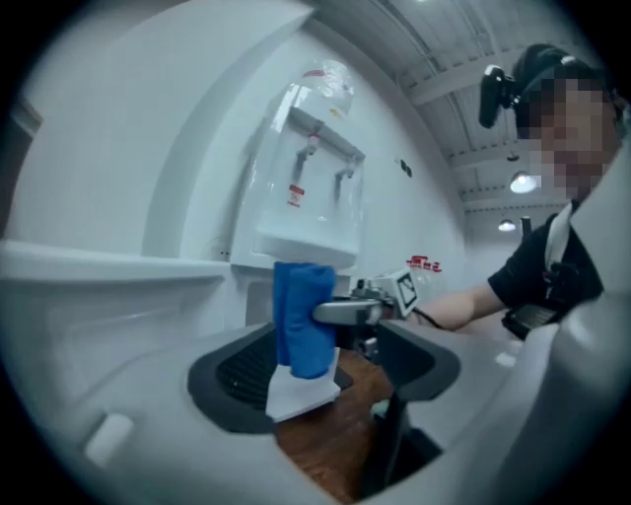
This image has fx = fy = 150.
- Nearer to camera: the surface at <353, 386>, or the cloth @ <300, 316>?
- the cloth @ <300, 316>
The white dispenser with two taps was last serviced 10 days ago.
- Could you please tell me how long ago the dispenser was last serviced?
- The dispenser was last serviced 10 days ago.
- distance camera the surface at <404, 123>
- 47.0 inches
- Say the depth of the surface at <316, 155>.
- 12.5 inches
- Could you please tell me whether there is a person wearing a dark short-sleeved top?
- Yes, a person in a dark short-sleeved top is on the right.
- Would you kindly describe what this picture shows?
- A fisheye view of a white room shows a folded blue cloth by a metal gripper, a white water dispenser behind it, and a person with a pixelated face on the right.
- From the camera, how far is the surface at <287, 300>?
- 6.3 inches
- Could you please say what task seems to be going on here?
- Handling a blue cloth, perhaps for cleaning.
